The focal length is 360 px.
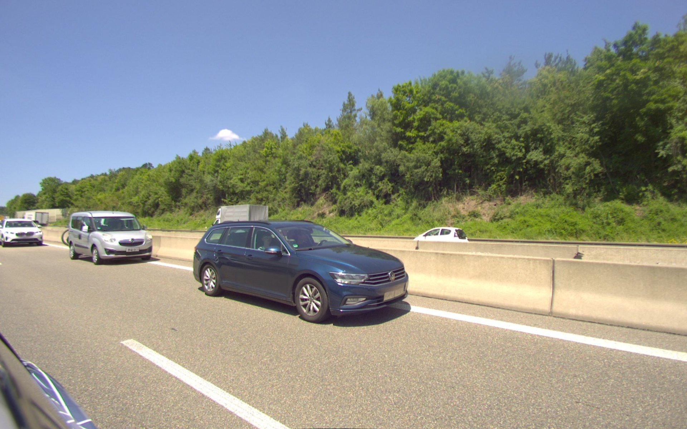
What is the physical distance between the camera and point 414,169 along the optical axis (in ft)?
122

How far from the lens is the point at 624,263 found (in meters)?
5.94

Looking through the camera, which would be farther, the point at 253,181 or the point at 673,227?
the point at 253,181

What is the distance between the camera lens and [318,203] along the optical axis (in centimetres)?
4701

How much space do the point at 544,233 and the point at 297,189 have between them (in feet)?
111

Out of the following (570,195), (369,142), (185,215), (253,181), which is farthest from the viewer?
(185,215)

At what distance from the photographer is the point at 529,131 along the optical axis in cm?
3295

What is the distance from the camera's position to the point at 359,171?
45667 mm

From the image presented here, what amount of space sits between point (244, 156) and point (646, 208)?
59236 mm

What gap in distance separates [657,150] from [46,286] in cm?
3494

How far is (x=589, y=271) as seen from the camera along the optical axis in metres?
5.09

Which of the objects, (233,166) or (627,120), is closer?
(627,120)

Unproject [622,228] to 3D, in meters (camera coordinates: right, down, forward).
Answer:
(20.48, 1.06, 25.68)

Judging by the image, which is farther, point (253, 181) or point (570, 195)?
point (253, 181)

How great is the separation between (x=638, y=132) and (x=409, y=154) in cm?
2102

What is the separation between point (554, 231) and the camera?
1077 inches

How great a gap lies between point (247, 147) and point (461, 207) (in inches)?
1936

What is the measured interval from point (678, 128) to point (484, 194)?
14.4 metres

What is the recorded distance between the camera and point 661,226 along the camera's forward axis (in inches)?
957

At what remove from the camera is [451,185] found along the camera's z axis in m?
40.5

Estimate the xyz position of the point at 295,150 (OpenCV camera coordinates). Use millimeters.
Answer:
(-6607, -9409, 55039)

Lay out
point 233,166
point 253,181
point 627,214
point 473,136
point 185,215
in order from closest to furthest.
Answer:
point 627,214 < point 473,136 < point 253,181 < point 233,166 < point 185,215

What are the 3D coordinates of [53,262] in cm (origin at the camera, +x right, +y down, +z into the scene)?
(-1077, 180, 1348)
